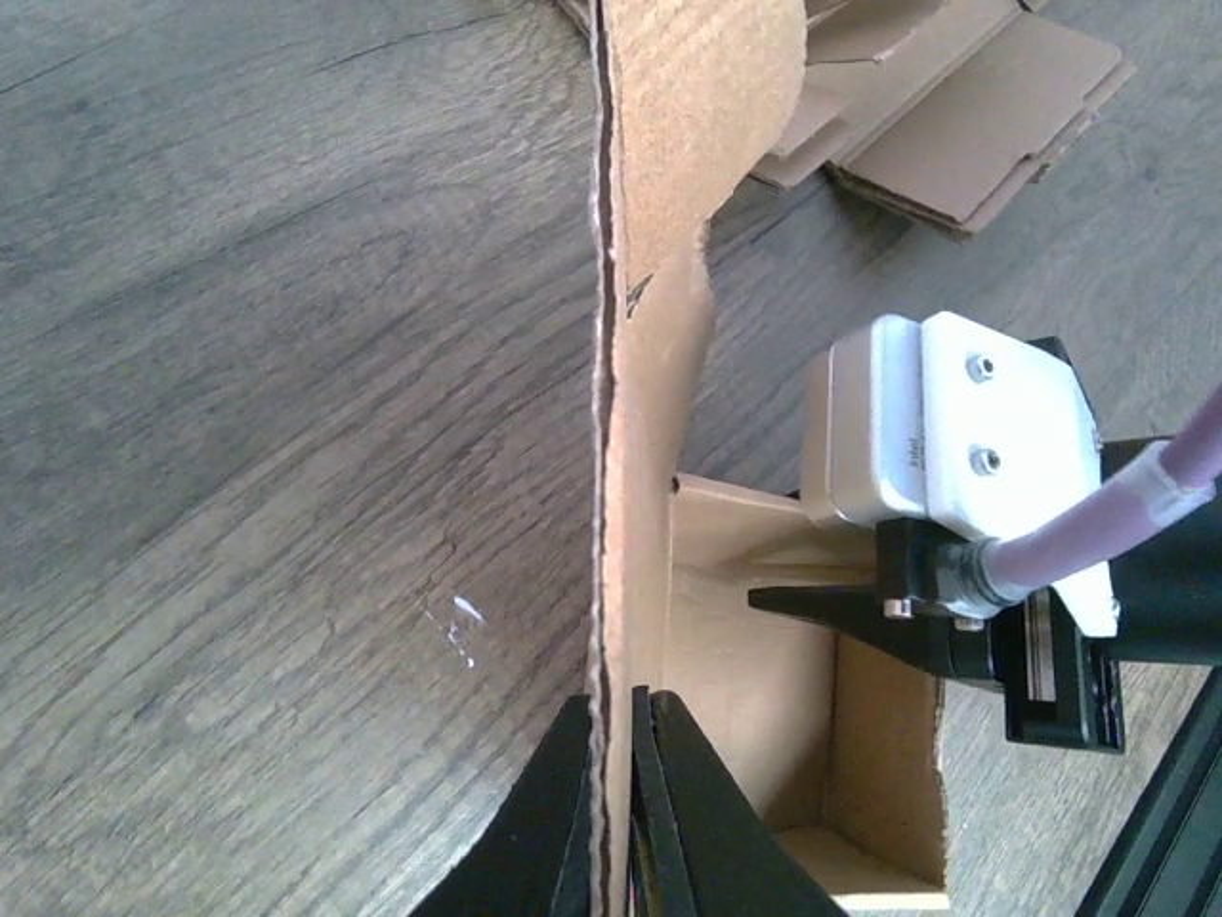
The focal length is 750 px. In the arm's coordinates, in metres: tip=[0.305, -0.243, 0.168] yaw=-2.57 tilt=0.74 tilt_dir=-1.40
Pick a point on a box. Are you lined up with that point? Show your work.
Box: pixel (821, 725)
Where the gripper would land if it went straight down: (458, 682)
Error right in the image: about 0.130 m
Error up in the image: about -0.017 m
Image right, in the arm's axes = (cos(yaw), sin(yaw)) = (cos(-2.57), sin(-2.57)) = (-0.841, -0.541)
Image up, in the arm's axes = (-sin(yaw), cos(yaw)) = (0.541, -0.841)
Move = error right * image right + error up * image up = 0.130 * (-0.841, -0.541) + (-0.017) * (0.541, -0.841) = (-0.119, -0.056) m
Target = tip + move = (0.305, -0.243) + (-0.119, -0.056) = (0.186, -0.299) m
Length of the move = sqrt((-0.119)^2 + (-0.056)^2) = 0.132 m
Lined up (within 0.02 m)? 0.132 >= 0.02, so no
